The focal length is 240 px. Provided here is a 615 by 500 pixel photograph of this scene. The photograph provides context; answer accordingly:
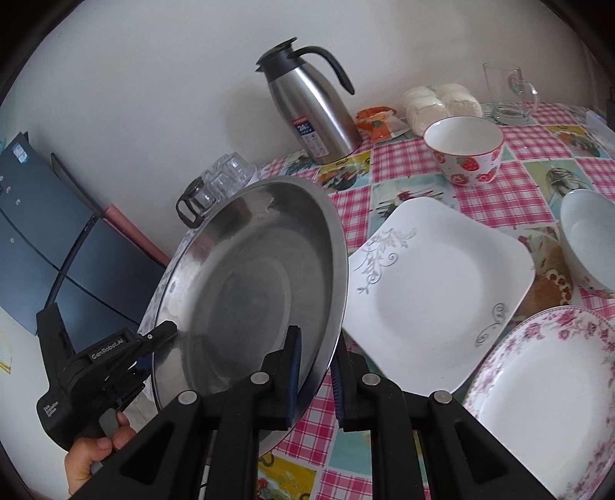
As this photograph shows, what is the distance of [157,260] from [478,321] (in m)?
1.71

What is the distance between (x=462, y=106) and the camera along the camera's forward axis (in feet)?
0.88

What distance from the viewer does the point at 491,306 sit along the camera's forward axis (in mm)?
158

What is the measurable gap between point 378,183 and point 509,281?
248 millimetres

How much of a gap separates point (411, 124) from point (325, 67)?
0.27 metres

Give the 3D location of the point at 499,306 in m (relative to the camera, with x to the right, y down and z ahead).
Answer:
(0.156, 0.029, 0.148)

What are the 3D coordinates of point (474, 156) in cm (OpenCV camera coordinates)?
(17.8, -12.6, 19.1)

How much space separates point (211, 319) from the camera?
21.5 centimetres

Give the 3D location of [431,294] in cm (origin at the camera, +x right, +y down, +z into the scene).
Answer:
(11.3, 2.2, 20.3)

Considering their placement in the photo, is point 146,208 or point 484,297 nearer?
point 484,297

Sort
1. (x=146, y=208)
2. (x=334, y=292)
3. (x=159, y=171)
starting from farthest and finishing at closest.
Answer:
1. (x=146, y=208)
2. (x=159, y=171)
3. (x=334, y=292)

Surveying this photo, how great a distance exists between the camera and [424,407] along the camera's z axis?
0.218 feet

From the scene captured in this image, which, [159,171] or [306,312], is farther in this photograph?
[159,171]

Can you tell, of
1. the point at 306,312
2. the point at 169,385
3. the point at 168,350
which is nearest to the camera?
the point at 306,312

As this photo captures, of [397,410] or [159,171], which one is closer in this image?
[397,410]

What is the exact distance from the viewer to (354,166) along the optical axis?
405 mm

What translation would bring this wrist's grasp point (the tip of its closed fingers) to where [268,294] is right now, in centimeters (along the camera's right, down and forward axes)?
(-3.4, -1.9, 5.3)

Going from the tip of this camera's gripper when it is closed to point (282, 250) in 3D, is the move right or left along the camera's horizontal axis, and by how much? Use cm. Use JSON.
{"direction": "left", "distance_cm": 2.5}

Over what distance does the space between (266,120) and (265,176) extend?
17.3 centimetres

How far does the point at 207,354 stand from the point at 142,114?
0.93 meters

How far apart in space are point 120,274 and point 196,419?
1.54 metres

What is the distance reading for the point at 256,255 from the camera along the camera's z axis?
0.21m

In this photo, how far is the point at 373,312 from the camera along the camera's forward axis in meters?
0.22

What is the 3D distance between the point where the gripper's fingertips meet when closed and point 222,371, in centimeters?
10.2

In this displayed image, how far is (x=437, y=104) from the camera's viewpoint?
0.936 feet

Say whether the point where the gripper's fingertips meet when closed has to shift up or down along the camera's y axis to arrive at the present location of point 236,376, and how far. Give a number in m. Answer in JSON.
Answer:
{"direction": "down", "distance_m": 0.045}

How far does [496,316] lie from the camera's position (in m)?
0.15
